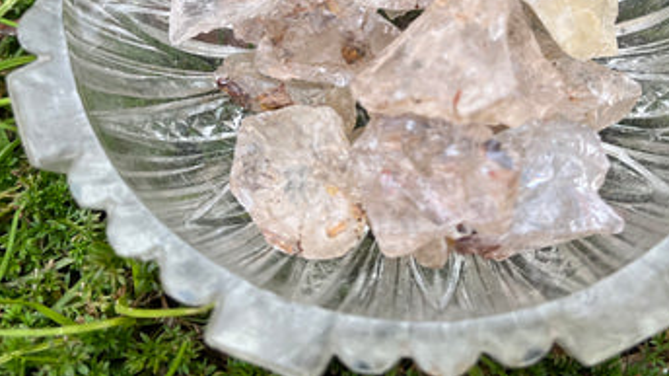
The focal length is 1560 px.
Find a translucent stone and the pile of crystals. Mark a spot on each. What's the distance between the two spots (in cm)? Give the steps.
Translucent stone: at (465, 61), depth ≈ 33.3 cm
Pile of crystals: at (419, 32), depth ≈ 34.3 cm
Offset across the image ≈ 1.2 cm
Depth offset = 34.3 − 33.3 = 1.0 cm
Straight-line distance = √(offset across the image² + depth offset²) = √(1.2² + 1.0²) = 1.6 cm
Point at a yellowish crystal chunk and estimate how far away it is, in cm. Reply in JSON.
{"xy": [576, 14], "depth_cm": 35.8}
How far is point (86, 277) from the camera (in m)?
0.389
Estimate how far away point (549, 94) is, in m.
0.350
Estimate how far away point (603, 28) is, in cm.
36.2
